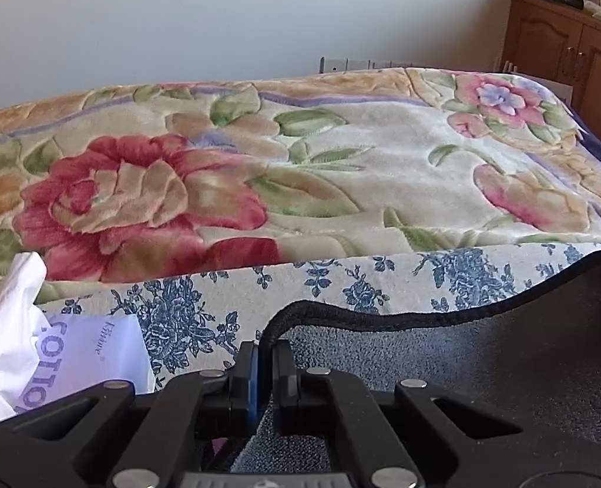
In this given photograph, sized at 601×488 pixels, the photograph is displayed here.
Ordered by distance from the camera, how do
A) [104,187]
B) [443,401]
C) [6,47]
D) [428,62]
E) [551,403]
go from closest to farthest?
[443,401], [551,403], [104,187], [6,47], [428,62]

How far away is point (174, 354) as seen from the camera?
0.247 meters

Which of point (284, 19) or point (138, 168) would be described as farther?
point (284, 19)

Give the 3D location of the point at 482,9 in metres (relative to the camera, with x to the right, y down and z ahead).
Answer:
(0.682, -0.860, 1.344)

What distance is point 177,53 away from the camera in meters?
1.225

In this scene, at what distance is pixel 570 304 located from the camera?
217mm

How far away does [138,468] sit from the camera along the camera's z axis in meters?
0.059

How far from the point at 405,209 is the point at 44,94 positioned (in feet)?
4.129

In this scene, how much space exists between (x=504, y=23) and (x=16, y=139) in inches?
64.34

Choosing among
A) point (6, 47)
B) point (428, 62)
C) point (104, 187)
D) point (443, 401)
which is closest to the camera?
point (443, 401)

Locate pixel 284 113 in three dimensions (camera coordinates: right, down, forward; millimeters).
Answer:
(-20, -175, 569)

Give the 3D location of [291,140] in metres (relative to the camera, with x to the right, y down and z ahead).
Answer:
(-0.011, -0.127, 0.530)

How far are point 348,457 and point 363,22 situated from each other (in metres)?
1.469

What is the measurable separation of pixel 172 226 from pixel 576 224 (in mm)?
436

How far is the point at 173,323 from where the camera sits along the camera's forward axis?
0.265 meters

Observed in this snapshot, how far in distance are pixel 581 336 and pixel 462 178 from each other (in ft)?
0.991

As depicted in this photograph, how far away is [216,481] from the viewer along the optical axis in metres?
0.059

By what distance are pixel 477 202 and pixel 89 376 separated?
40.6 centimetres

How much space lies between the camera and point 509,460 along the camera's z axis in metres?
0.062

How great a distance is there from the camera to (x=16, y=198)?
398 millimetres

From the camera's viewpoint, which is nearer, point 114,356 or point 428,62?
point 114,356

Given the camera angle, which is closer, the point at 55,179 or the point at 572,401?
the point at 572,401

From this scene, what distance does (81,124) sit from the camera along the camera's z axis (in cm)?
51.2
